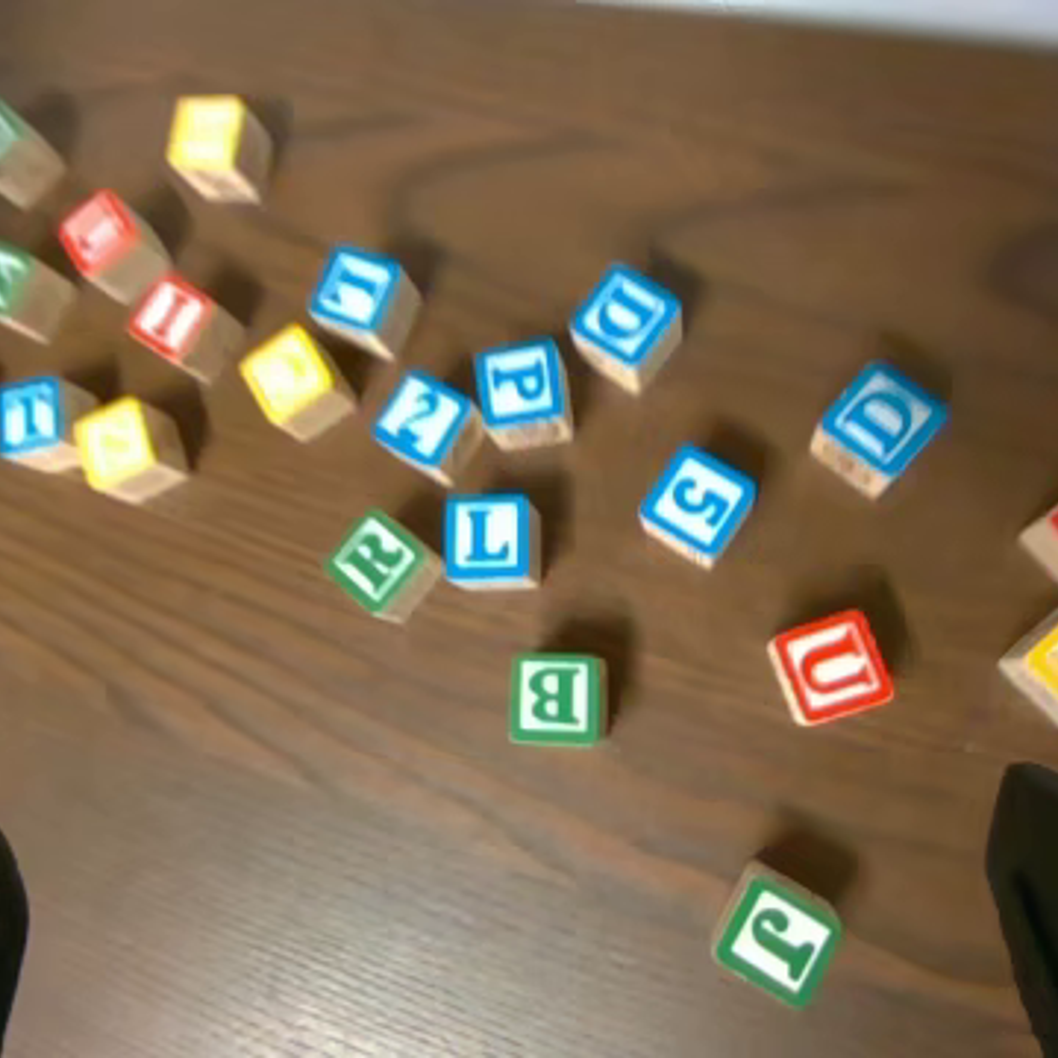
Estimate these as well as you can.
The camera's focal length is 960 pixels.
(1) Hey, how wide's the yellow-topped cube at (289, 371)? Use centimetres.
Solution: 3.2 cm.
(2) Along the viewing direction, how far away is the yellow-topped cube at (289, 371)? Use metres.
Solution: 0.372 m.
